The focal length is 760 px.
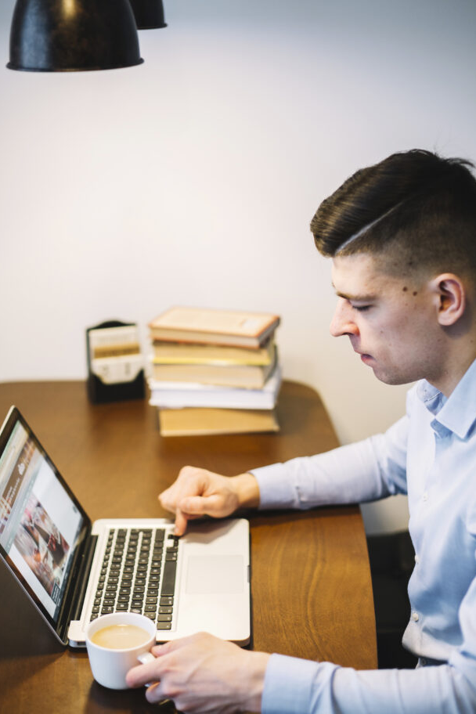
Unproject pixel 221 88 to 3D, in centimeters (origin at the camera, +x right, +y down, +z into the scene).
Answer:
(-4, -63, 179)

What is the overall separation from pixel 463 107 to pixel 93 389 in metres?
1.10

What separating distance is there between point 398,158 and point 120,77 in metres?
0.96

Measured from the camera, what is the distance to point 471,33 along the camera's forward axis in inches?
68.6

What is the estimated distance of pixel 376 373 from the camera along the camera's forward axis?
1163 mm

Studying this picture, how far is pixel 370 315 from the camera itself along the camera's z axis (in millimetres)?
1081

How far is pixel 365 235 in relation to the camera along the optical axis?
1.05 metres

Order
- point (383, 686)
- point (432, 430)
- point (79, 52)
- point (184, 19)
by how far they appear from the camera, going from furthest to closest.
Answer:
point (184, 19)
point (432, 430)
point (79, 52)
point (383, 686)

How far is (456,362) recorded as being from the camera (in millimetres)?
1070

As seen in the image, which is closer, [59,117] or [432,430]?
[432,430]

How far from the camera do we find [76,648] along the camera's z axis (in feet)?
3.27

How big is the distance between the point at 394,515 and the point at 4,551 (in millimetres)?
1382

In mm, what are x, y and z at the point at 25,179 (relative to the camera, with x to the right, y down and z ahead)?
(-523, -436, 1868)

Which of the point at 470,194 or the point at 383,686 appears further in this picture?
the point at 470,194

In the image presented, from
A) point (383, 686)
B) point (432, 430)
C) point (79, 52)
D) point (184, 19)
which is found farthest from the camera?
point (184, 19)

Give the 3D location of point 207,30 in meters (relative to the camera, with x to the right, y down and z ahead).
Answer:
(-0.07, -0.75, 1.75)

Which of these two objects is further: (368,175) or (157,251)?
(157,251)

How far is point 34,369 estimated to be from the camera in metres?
2.02

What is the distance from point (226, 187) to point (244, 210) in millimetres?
72

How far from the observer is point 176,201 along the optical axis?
1877 mm

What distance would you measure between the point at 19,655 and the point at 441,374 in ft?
2.28

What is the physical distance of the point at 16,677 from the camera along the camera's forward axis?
0.94 meters

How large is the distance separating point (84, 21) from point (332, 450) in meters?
0.87
